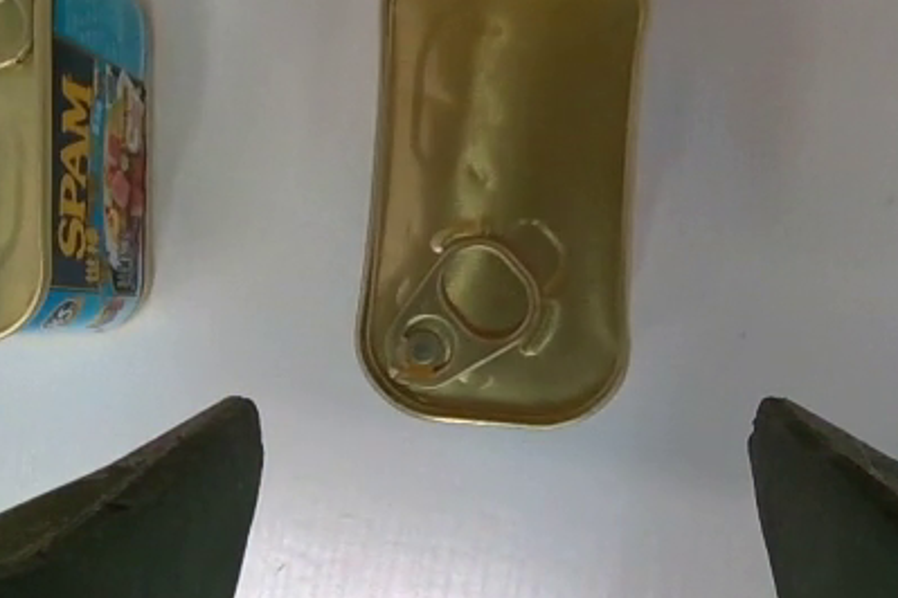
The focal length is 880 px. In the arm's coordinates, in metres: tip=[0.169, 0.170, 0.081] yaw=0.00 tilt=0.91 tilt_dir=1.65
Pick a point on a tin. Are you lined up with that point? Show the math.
Tin: at (496, 268)
Going straight down, the gripper lands at: (518, 399)
Gap right in the image ≈ -0.005 m
Gap up in the image ≈ 0.026 m
Image right, in the arm's axes = (cos(yaw), sin(yaw)) = (cos(0.00), sin(0.00)) = (1.000, 0.000)
Image up, in the arm's axes = (-sin(yaw), cos(yaw)) = (0.000, 1.000)
Move = gap right * image right + gap up * image up = -0.005 * (1.000, 0.000) + 0.026 * (0.000, 1.000) = (-0.005, 0.026) m
New position = tip + move = (0.169, 0.170) + (-0.005, 0.026) = (0.164, 0.196) m
Distance to move = sqrt((-0.005)^2 + 0.026^2) = 0.026 m
Lined up (within 0.02 m)? 0.026 >= 0.02, so no
